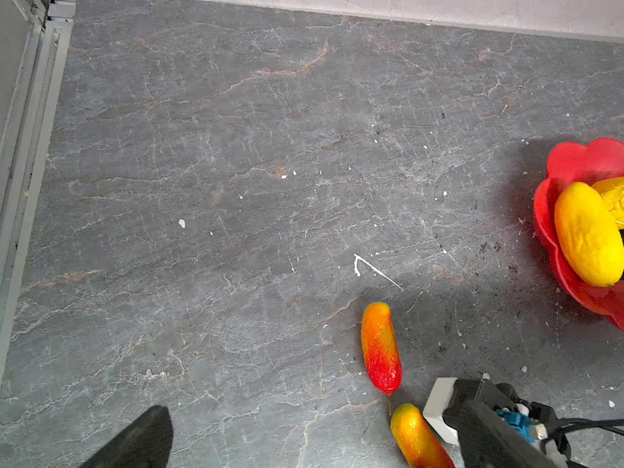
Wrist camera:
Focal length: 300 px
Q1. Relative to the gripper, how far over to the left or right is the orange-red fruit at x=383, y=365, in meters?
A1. 0.069 m to the right

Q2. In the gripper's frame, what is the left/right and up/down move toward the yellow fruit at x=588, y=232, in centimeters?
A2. 33.0 cm to the right, then 4.8 cm down

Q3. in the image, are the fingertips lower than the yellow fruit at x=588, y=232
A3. yes

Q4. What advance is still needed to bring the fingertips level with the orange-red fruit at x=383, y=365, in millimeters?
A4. ~157 mm

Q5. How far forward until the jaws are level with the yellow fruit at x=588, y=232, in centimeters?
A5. ~26.7 cm

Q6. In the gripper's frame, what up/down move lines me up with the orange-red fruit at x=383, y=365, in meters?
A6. 0.134 m down

